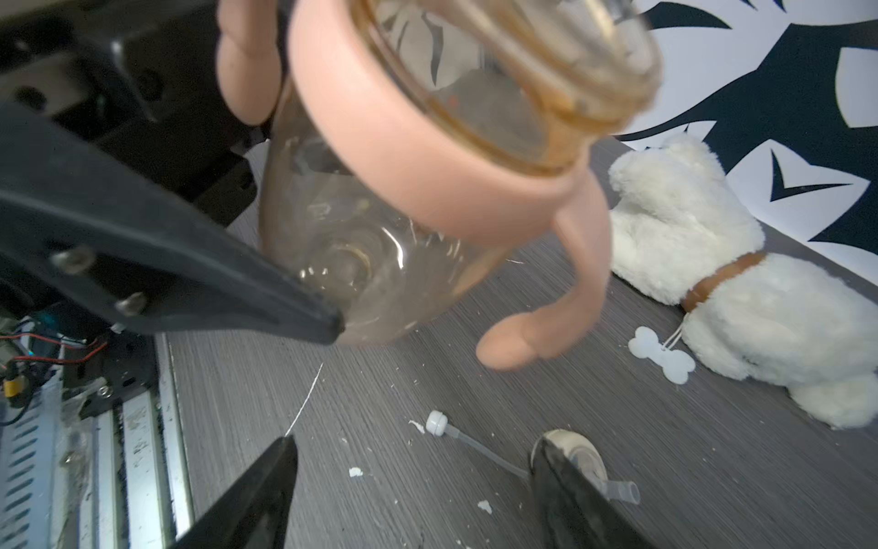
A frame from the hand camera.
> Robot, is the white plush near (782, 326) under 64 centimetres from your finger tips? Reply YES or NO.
YES
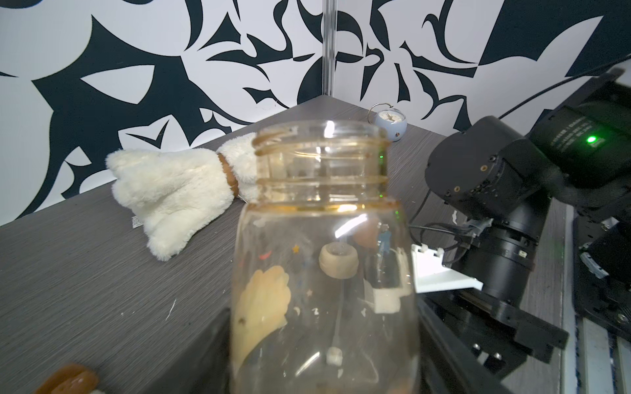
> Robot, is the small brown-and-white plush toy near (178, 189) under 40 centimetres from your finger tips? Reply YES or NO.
YES
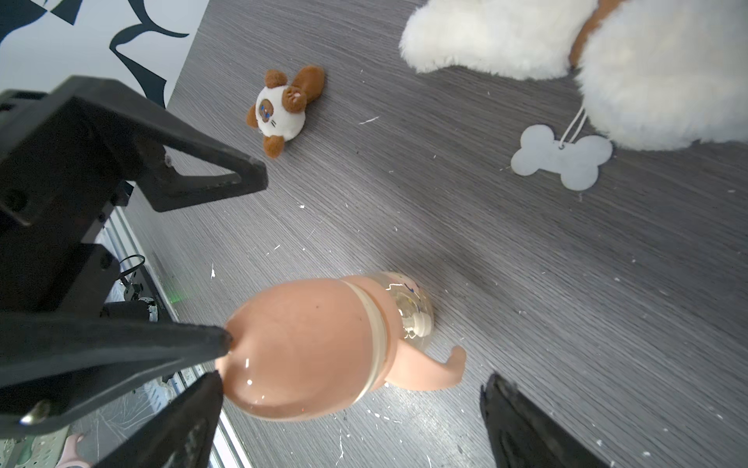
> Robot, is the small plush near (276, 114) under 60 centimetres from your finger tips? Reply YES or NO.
YES
